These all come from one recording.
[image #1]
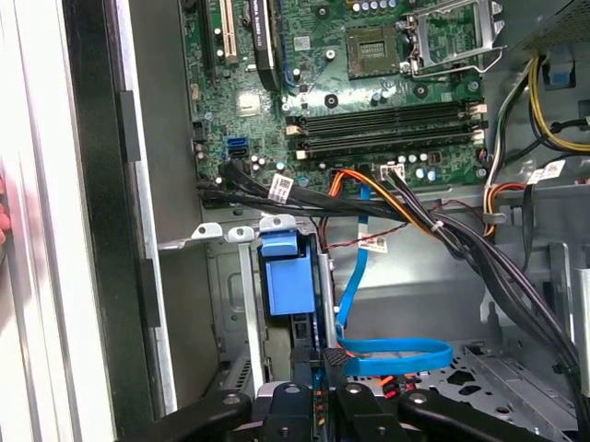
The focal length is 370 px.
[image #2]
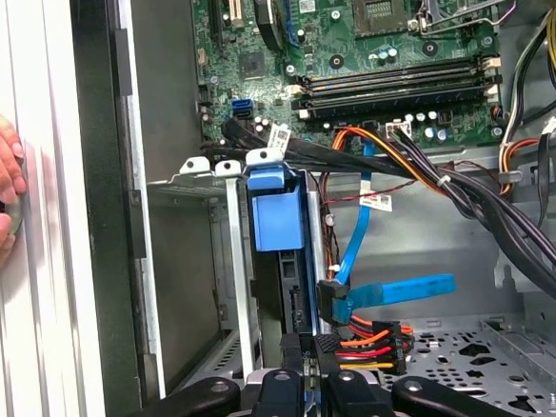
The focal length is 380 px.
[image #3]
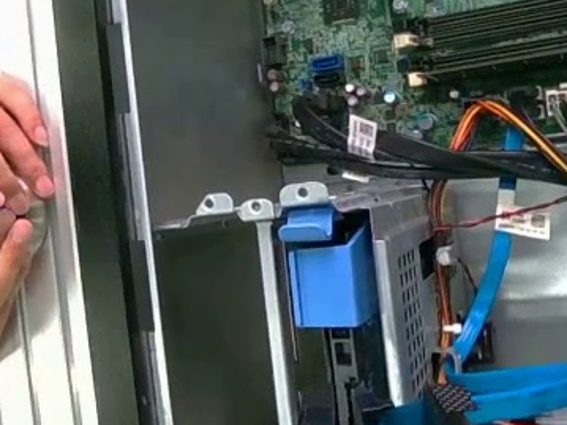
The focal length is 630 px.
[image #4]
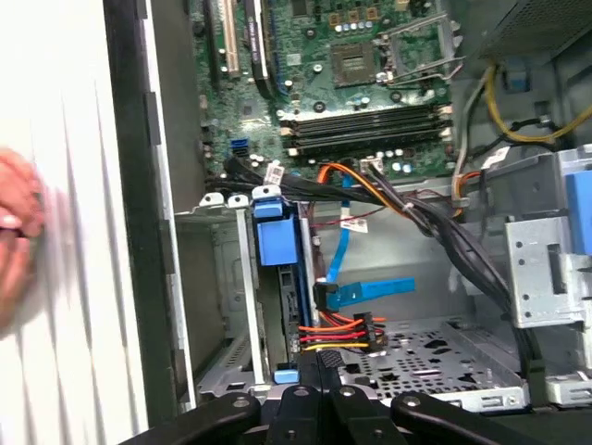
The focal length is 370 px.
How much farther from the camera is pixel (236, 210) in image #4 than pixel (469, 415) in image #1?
13.0 cm
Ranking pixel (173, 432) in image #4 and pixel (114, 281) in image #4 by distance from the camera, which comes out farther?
pixel (114, 281) in image #4
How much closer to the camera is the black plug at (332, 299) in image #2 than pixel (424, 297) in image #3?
12.0 cm
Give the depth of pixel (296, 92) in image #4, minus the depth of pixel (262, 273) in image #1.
18.6 cm
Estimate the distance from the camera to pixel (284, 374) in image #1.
about 18.1 cm
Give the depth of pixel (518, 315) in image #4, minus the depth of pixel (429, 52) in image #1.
-9.1 cm
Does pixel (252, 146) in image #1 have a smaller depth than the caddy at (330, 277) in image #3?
no
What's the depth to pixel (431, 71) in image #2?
about 29.3 cm
